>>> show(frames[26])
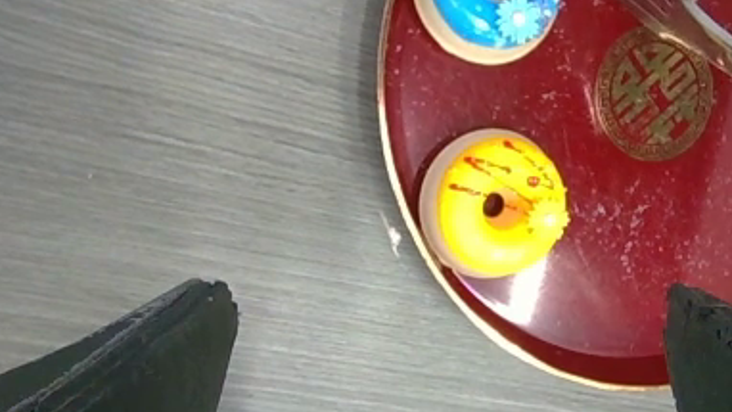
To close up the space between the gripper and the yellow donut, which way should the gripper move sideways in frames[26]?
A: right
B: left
A

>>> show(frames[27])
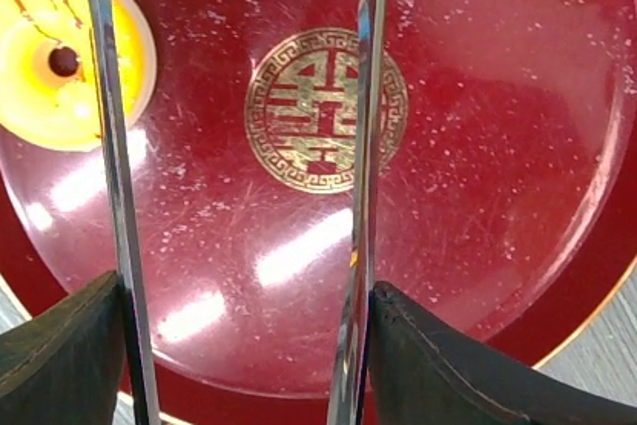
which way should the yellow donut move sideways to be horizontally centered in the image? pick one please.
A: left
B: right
B

